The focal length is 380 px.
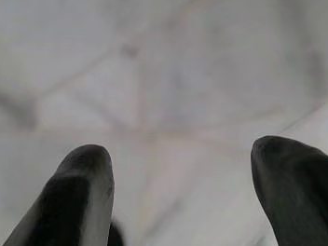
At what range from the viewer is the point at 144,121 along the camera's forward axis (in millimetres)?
742

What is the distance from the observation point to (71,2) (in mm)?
811

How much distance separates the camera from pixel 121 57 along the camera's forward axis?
0.790 m

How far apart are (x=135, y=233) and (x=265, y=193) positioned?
0.607 m

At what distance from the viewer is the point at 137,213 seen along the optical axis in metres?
0.683

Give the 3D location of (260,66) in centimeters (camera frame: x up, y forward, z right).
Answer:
(12.0, 81.7, 20.6)

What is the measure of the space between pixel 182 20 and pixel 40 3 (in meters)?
0.312

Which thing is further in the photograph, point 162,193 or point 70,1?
point 70,1

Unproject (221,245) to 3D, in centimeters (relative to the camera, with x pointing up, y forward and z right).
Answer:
(-21.8, 67.9, 10.1)

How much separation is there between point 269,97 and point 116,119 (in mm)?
325

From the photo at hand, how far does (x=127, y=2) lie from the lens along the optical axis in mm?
816

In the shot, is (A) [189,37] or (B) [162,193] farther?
(A) [189,37]

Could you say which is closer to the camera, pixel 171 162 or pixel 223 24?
pixel 171 162

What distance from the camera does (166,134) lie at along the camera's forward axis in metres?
0.737

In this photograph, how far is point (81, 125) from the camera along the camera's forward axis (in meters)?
0.730

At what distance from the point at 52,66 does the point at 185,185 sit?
36.8 cm

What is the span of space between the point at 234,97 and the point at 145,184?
0.265 metres

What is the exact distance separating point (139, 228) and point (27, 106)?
1.072 feet

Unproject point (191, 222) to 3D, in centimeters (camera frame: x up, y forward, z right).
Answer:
(-17.9, 68.6, 4.9)

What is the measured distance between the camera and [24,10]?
0.804 metres

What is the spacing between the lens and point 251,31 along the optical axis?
0.828 metres
